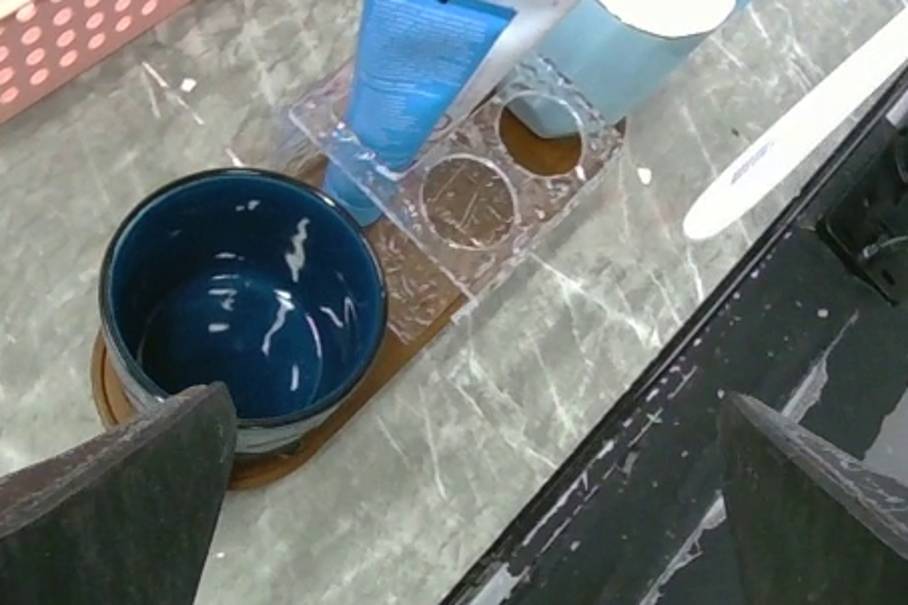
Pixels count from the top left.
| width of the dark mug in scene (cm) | 9 |
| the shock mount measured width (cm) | Not visible |
